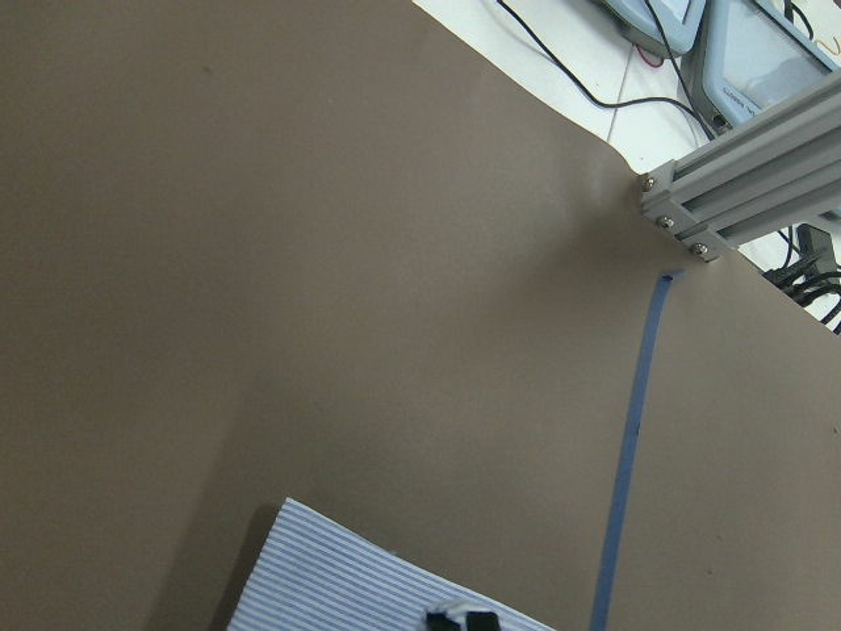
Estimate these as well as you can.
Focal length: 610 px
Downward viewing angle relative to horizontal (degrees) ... 57
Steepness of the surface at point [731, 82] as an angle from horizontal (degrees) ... 0
